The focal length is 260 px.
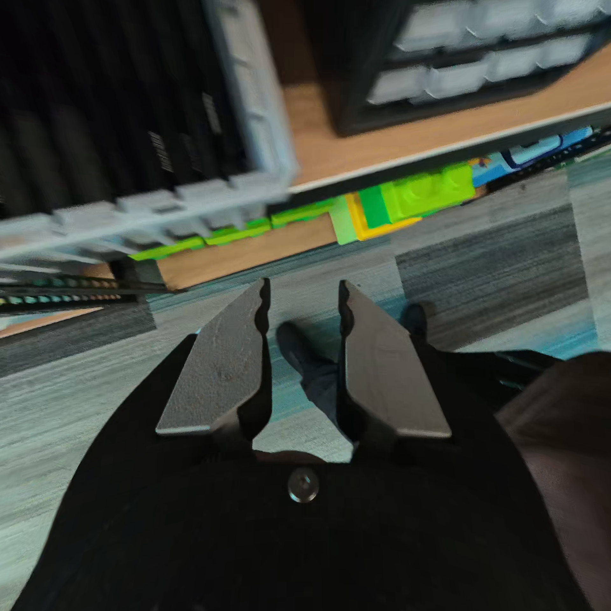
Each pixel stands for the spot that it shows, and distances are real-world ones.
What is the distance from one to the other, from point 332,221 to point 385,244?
27.1 centimetres

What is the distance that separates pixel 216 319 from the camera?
0.10 m

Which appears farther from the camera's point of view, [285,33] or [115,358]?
[115,358]

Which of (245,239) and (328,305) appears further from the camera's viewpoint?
(328,305)

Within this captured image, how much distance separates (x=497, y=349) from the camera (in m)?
1.14

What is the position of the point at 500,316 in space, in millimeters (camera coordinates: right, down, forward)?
(863, 47, 1133)

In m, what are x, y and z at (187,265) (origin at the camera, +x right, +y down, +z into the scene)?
(-0.369, -0.126, 0.803)

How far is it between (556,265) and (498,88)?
132.4cm

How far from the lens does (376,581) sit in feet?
0.13

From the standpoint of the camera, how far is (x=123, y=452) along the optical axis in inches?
2.30

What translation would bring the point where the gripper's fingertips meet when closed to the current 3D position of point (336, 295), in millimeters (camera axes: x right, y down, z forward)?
(122, -24, 840)

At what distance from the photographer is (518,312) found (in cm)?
115.0

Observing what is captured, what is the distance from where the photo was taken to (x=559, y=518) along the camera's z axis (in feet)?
0.49

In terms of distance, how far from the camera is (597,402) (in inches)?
7.33

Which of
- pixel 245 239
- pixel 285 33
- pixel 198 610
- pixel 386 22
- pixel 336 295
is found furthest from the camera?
pixel 336 295

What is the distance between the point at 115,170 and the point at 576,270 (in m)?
1.74

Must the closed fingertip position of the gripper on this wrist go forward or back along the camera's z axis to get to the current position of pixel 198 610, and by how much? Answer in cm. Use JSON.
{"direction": "back", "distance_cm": 11.5}

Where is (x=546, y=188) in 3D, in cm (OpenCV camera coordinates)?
(108.1, -52.5, 115.1)

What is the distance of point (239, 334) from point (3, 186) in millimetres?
242

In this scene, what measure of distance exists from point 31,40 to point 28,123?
60 millimetres

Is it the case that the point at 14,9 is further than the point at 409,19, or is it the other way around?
the point at 14,9

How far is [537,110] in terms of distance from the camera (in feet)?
0.99

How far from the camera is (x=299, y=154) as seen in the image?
25.4 cm

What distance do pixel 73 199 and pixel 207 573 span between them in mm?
259

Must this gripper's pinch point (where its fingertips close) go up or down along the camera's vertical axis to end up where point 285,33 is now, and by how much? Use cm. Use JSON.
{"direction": "up", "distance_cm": 24.3}

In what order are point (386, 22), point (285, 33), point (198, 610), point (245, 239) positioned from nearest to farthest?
1. point (198, 610)
2. point (386, 22)
3. point (285, 33)
4. point (245, 239)

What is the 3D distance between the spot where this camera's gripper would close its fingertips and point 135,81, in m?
0.22
